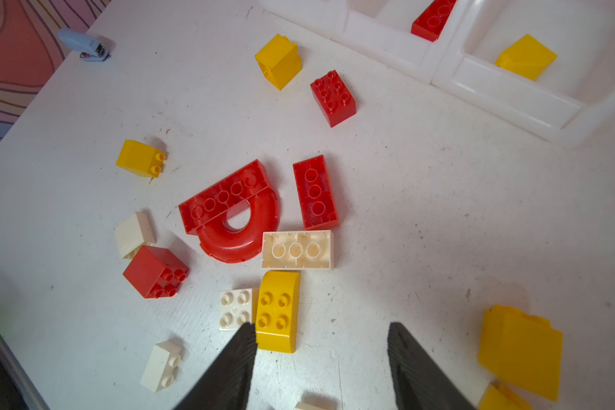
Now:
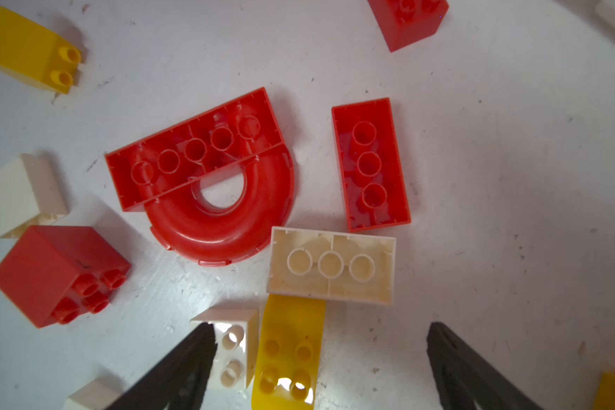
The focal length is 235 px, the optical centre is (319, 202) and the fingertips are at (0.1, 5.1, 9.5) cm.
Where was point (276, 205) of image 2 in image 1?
[268, 223]
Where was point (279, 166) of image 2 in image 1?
[269, 200]
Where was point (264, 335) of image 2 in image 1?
[261, 295]
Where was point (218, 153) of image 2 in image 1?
[235, 196]
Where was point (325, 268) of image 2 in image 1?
[293, 252]
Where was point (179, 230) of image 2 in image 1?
[215, 243]
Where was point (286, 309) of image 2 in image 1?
[272, 278]
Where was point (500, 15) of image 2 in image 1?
[393, 97]
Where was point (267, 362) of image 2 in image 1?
[262, 310]
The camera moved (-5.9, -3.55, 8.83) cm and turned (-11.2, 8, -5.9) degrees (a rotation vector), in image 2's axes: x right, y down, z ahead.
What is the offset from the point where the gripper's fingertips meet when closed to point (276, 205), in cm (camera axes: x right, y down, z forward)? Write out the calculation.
Same point in image 1: (268, 223)
Lens distortion: small
Corrected for the turn = (268, 223) rotated by (11.2, -8, 5.9) degrees = (232, 169)
Shift in x = 232 − 276 = -44 px
Pixels from centre = 232 − 319 = -87 px
Depth = (focal length × move right − pixels from centre × move ahead) ÷ shift = (235 × (-5.9) − (-87) × 8.83) ÷ (-44) = (-1386.5 − (-768.21)) ÷ (-44) = -618.29 ÷ (-44) = 14.1 cm
Right of the camera = (x − centre x) × depth ÷ focal length = (276 − 319) × 14.1 ÷ 235 = -2.6 cm
Down from the camera = (y − centre y) × depth ÷ focal length = (205 − 202) × 14.1 ÷ 235 = 0.2 cm
From the fingertips = (right, down, depth) − fingertips = (-2.6, 0.2, 14.1) − (0.1, 5.1, 9.5) = (-2.7, -4.9, 4.6) cm
Would the fingertips close on that exact spot? no
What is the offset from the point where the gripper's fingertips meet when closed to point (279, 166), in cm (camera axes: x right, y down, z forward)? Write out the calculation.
Same point in image 1: (269, 200)
Lens distortion: small
Corrected for the turn = (269, 200) rotated by (11.2, -8, 5.9) degrees = (235, 145)
Shift in x = 235 − 279 = -44 px
Pixels from centre = 235 − 319 = -84 px
Depth = (focal length × move right − pixels from centre × move ahead) ÷ shift = (235 × (-5.9) − (-84) × 8.83) ÷ (-44) = (-1386.5 − (-741.72)) ÷ (-44) = -644.78 ÷ (-44) = 14.7 cm
Right of the camera ≈ -2.5 cm
Down from the camera ≈ -2.1 cm
From the fingertips = (right, down, depth) − fingertips = (-2.5, -2.1, 14.7) − (0.1, 5.1, 9.5) = (-2.6, -7.2, 5.2) cm
Would the fingertips close on that exact spot? no
